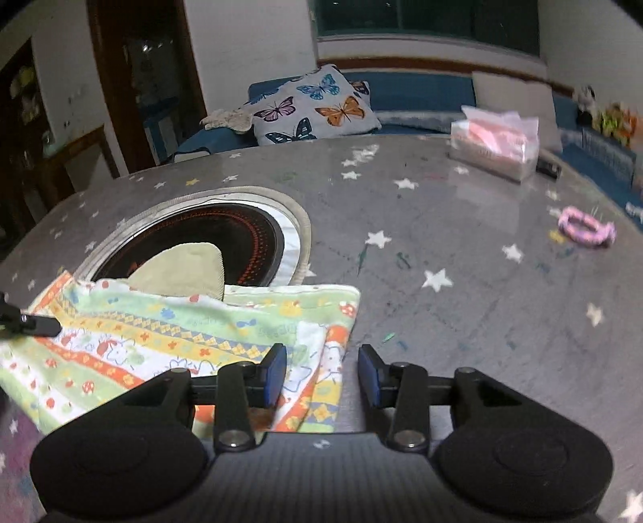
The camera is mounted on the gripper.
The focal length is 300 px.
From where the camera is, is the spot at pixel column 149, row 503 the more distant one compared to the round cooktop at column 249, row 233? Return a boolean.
False
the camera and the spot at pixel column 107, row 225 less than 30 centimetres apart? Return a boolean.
False
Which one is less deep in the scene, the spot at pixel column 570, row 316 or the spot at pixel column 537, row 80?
The spot at pixel column 570, row 316
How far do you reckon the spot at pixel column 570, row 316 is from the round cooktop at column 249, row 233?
Approximately 30.2 centimetres
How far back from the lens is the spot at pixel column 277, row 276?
Approximately 24.2 centimetres
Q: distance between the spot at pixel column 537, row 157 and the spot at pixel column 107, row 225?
Approximately 66.7 centimetres
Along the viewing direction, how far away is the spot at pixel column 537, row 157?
Approximately 33.4 centimetres
